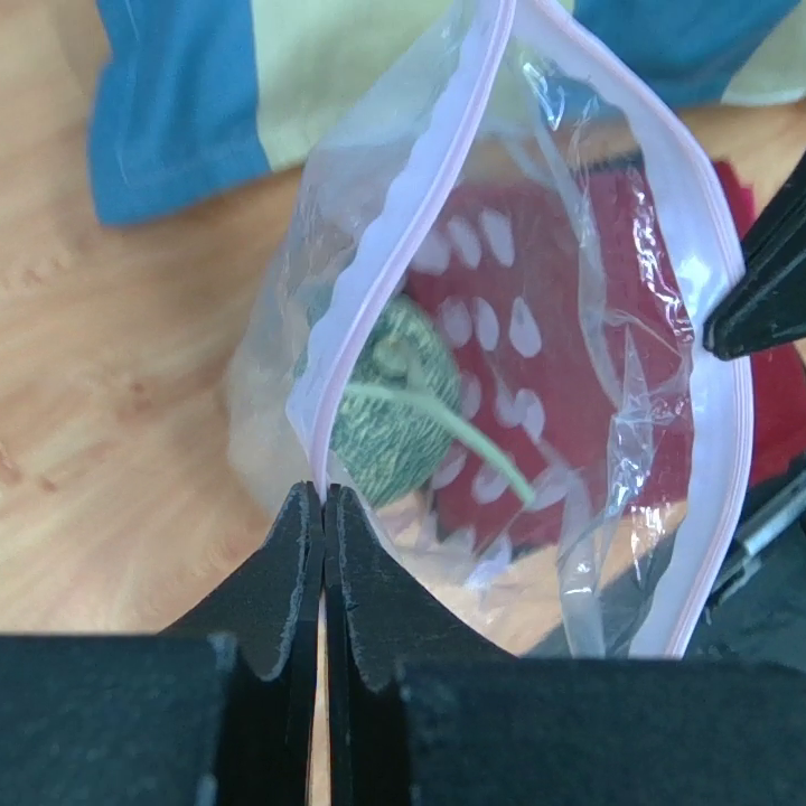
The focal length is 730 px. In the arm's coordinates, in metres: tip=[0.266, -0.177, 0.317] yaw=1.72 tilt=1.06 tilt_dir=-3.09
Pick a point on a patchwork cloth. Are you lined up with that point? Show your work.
Patchwork cloth: pixel (236, 74)
Spot straight below the gripper: (236, 524)
Error right in the image ≈ -0.015 m
Error up in the image ≈ 0.236 m
Image right, in the arm's axes = (cos(yaw), sin(yaw)) = (cos(1.72), sin(1.72)) = (-0.149, 0.989)
Image up, in the arm's axes = (-sin(yaw), cos(yaw)) = (-0.989, -0.149)
Move = error right × image right + error up × image up = -0.015 × (-0.149, 0.989) + 0.236 × (-0.989, -0.149) = (-0.231, -0.050) m
Goal = tip + move = (0.266, -0.177) + (-0.231, -0.050) = (0.035, -0.227) m
Length of the move = √((-0.231)² + (-0.050)²) = 0.236 m
Lined up (within 0.02 m)? 0.236 ≥ 0.02, so no
